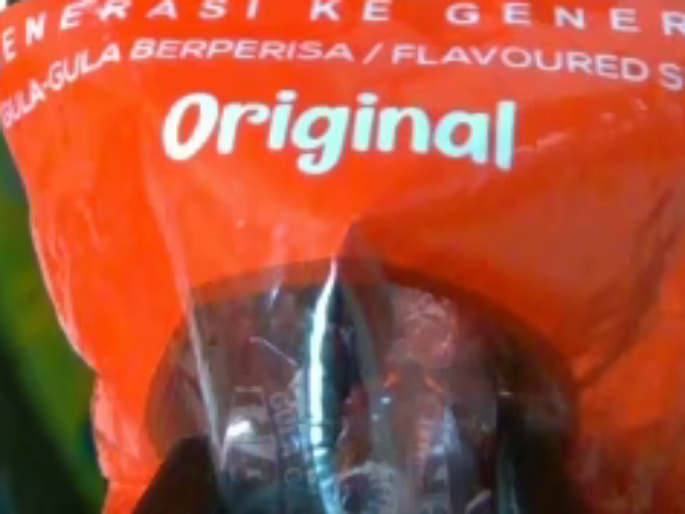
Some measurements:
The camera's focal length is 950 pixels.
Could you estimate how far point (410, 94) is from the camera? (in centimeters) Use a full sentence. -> Relative to the camera, point (410, 94) sits at a depth of 9.1 centimeters.
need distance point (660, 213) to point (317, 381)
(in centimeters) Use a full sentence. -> Measured in 3D, the distance from point (660, 213) to point (317, 381) is 3.6 centimeters.
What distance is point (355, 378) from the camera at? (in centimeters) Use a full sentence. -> From the lens, point (355, 378) is about 8.3 centimeters away.
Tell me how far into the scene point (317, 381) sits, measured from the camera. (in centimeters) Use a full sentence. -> Along the camera's viewing axis, point (317, 381) is 8.3 centimeters out.
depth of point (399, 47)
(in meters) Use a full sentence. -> The distance between the lens and point (399, 47) is 0.094 meters.
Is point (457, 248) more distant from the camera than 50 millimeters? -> Yes.
